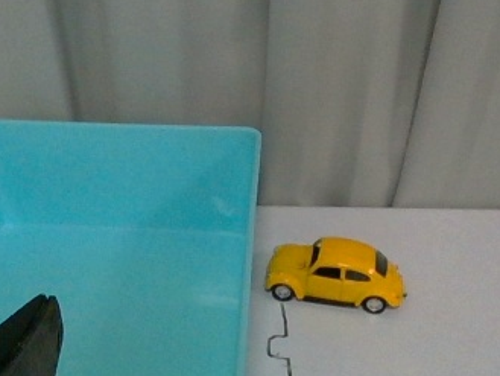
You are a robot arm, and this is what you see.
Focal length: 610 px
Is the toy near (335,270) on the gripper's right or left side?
right
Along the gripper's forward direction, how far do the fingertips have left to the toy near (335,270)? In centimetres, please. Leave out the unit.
27.7
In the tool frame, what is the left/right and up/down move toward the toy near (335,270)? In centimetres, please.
right 6.1, down 21.9
